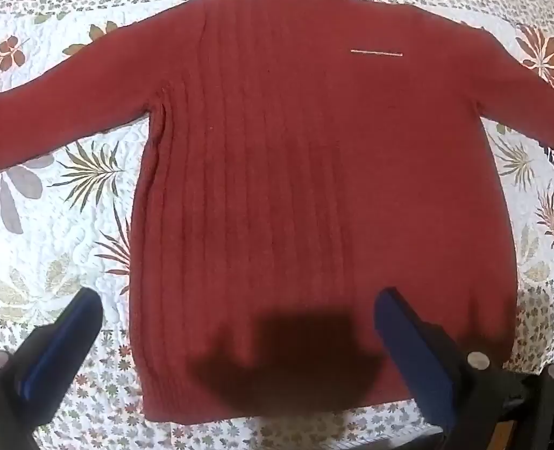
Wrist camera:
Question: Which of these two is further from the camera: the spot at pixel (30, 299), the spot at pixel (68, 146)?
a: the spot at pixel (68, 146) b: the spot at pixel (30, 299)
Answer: a

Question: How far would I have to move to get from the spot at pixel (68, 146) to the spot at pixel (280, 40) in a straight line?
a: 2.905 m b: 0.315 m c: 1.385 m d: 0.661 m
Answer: b

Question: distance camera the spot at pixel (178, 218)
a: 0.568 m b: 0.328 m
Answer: b

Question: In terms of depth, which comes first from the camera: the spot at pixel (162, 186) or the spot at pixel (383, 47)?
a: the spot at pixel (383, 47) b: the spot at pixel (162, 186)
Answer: b

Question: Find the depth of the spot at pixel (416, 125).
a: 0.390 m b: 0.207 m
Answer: a

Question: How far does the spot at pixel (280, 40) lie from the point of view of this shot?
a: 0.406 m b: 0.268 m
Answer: a

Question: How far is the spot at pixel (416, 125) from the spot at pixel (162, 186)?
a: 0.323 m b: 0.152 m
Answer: a

